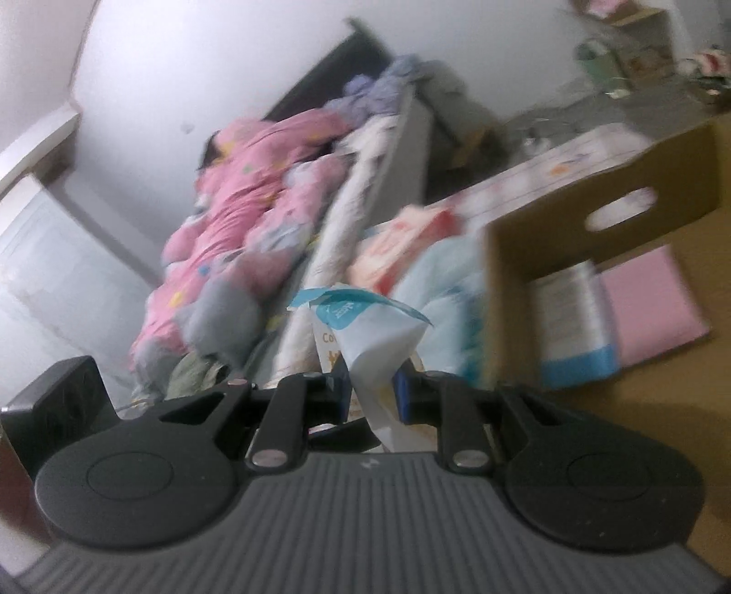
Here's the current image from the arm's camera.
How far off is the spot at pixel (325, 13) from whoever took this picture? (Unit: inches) 57.3 inches
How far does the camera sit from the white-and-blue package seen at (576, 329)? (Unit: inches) 11.4 inches
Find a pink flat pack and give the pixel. (649, 297)
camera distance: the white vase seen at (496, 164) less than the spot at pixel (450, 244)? no white vase in this image
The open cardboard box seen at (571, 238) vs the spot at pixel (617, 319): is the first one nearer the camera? no
